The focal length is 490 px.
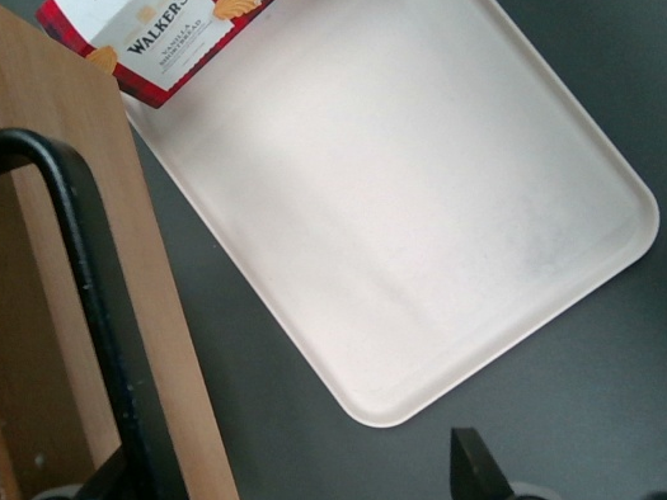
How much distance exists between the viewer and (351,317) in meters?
0.381

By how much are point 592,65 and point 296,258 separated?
25.7 cm

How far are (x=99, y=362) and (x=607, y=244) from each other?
13.58 inches

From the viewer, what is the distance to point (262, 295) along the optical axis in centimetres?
39.3

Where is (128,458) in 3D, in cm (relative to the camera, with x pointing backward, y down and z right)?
(-11.4, 5.0, -4.9)

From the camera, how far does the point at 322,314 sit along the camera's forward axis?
38.5 cm

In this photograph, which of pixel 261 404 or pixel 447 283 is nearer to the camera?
pixel 447 283

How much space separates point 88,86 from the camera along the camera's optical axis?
211 millimetres

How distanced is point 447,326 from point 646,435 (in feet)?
0.530

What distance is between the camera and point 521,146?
35.8cm

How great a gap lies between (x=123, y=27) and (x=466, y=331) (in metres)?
0.313

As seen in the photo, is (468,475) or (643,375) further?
(643,375)

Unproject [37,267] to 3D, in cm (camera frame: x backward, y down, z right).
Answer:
(-15.0, 0.5, -9.1)

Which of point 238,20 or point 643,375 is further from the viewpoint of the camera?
point 238,20

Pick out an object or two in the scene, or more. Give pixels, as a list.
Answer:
- black wire bar handle (108, 325)

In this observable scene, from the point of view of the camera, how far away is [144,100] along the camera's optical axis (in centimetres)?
38.4

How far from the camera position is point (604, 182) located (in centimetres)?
34.8

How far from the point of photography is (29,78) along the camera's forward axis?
0.575 feet
